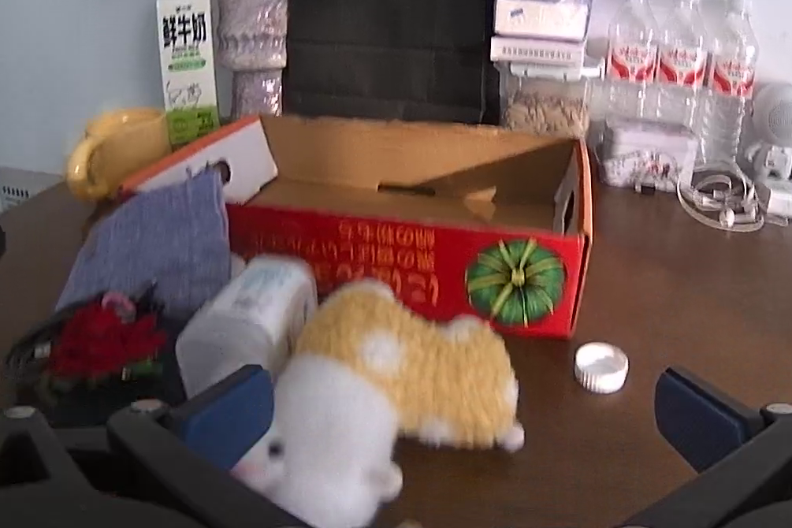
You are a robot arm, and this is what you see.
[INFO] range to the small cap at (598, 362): 325 mm.
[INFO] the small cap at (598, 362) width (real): 31 mm.
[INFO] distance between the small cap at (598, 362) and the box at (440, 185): 289 mm.
